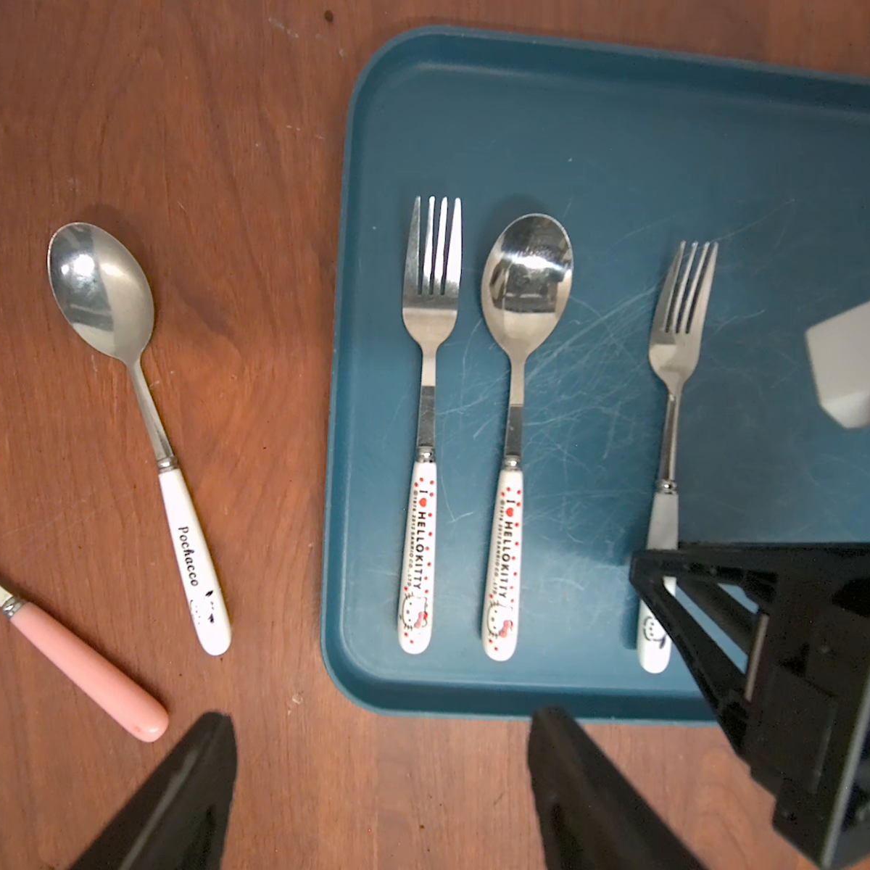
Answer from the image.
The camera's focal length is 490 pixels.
How far is the blue plastic tray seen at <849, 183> from the tool's pointing line, up or down, in the wrist camera image?
A) down by 0.086 m B) up by 0.086 m
B

Per the end effector's camera, does it need to go up or down to point at the spoon seen at <100, 285>?
A) down B) up
B

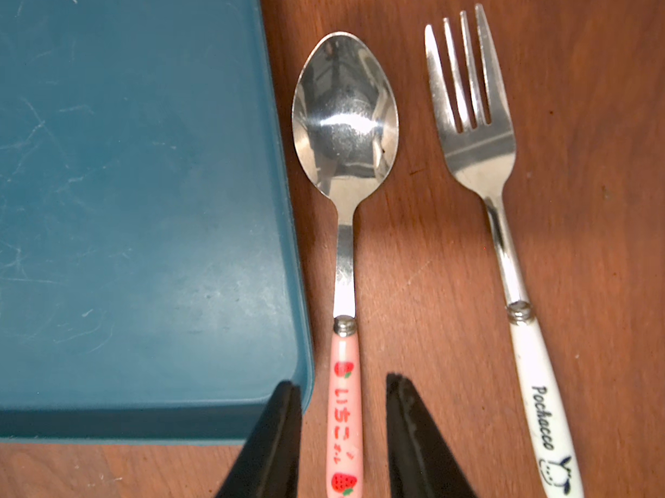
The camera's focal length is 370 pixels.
How far is the fork from the tool's pointing line, up or down, in the wrist camera image?
A) up by 0.049 m B) down by 0.049 m
A

Per the end effector's camera, does it need to go up or down to point at the spoon?
A) down B) up
B

